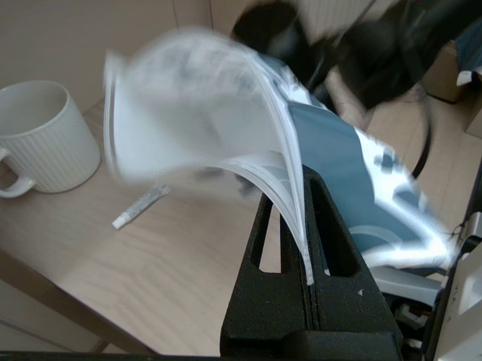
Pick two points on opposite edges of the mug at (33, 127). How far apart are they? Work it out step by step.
Real size ≈ 12.8 cm
Edge pixels: (28, 81), (41, 192)
Size in the image = √((41 − 28)² + (192 − 81)²) = 112 px
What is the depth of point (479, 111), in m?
1.371
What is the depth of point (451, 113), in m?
1.534
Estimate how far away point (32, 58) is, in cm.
41.6
